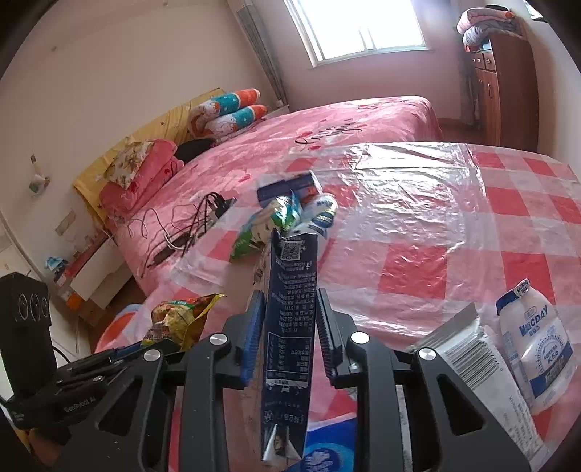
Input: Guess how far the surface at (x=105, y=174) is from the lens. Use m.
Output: 1.200
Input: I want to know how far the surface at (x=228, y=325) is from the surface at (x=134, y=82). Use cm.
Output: 252.8
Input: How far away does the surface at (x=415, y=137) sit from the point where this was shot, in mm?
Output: 702
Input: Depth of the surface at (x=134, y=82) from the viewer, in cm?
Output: 135.1
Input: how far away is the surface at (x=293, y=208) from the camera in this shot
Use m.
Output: 0.225
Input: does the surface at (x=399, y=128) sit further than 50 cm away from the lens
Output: yes
